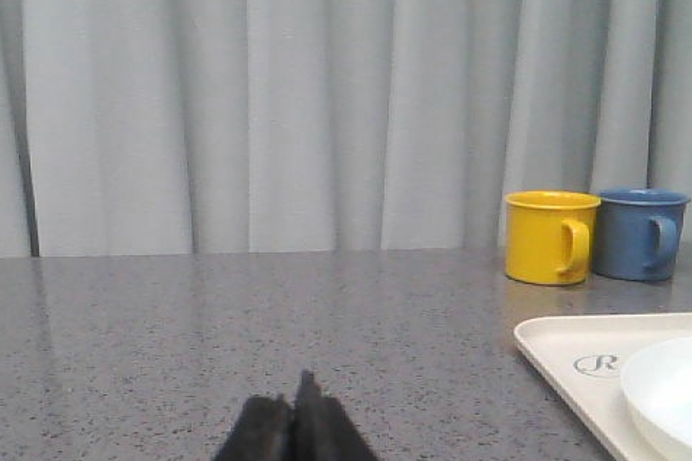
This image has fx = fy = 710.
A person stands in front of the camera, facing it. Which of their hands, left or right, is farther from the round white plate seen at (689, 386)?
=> right
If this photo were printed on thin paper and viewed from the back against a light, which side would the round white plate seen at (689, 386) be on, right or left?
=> left
